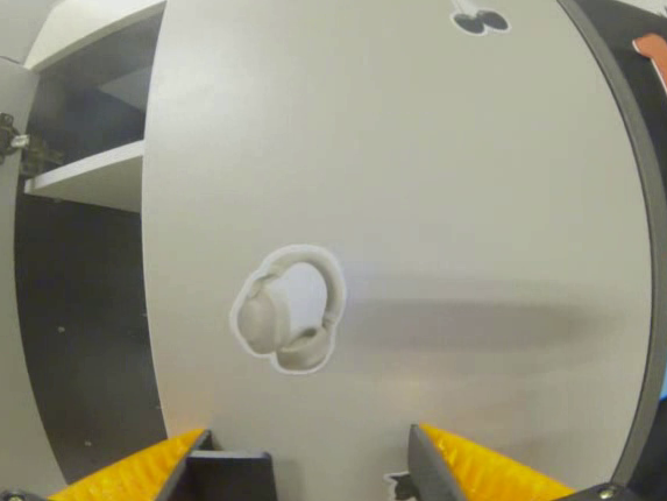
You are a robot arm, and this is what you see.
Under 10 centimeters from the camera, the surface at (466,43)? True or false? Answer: False.
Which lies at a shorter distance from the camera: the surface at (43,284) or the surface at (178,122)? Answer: The surface at (178,122).
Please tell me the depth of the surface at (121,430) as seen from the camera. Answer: ~35.3 centimeters.
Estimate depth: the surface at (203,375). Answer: ~14.1 centimeters.
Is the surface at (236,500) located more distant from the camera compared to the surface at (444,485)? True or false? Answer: True.
